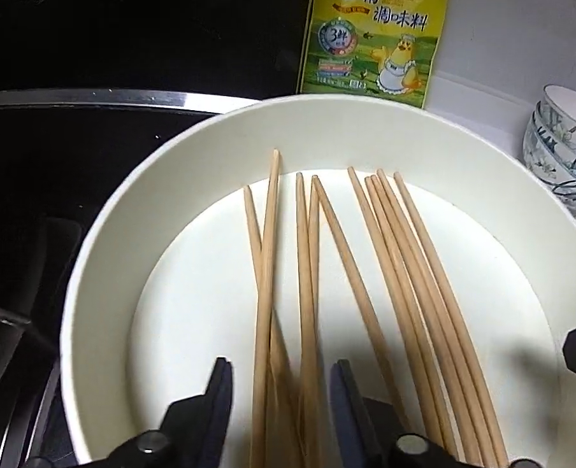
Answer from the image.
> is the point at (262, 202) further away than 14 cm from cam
Yes.
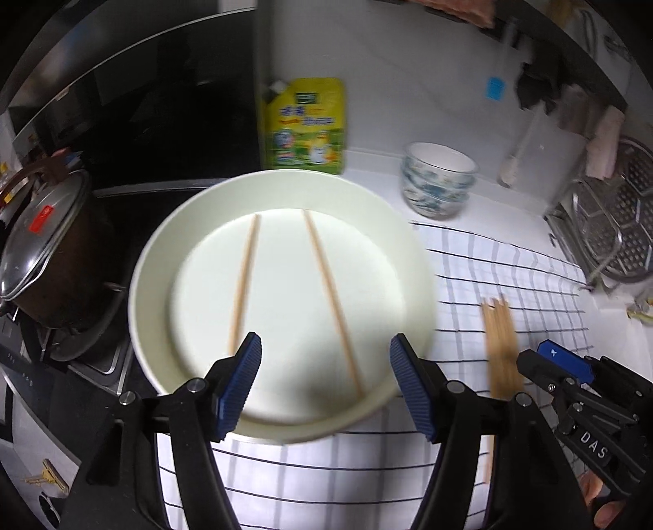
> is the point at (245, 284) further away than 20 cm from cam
Yes.
